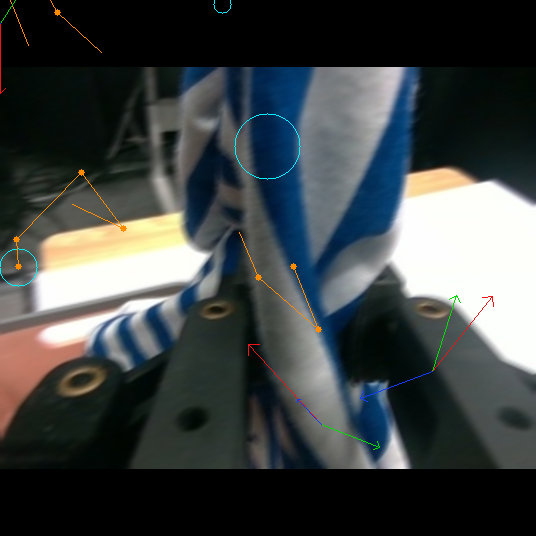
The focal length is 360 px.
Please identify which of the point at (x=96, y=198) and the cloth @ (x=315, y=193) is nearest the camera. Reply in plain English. From the camera's viewpoint, the closer of the point at (x=96, y=198) and the cloth @ (x=315, y=193) is the cloth @ (x=315, y=193).
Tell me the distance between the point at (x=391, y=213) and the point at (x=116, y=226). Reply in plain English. A straight line from the point at (x=391, y=213) to the point at (x=116, y=226) would be 51.6 cm long.
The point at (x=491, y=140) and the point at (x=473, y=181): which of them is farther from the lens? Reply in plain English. Between the point at (x=491, y=140) and the point at (x=473, y=181), the object deeper in the scene is the point at (x=491, y=140).
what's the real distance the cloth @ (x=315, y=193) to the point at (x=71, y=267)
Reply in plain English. The point at (x=71, y=267) lies at a distance from the cloth @ (x=315, y=193) of about 43.7 cm.
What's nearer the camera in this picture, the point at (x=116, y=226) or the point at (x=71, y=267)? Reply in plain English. Of the point at (x=71, y=267) and the point at (x=116, y=226), the one nearer the lens is the point at (x=71, y=267).
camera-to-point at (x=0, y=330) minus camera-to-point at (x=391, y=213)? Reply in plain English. Compared with the point at (x=391, y=213), the point at (x=0, y=330) is farther from the lens by 19.7 cm.
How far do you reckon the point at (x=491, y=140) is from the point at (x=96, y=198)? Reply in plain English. The direct distance between the point at (x=491, y=140) and the point at (x=96, y=198) works out to 163.8 cm.
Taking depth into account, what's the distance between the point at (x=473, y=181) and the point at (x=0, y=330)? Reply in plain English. Straight-line distance, the point at (x=473, y=181) to the point at (x=0, y=330): 83.4 cm.
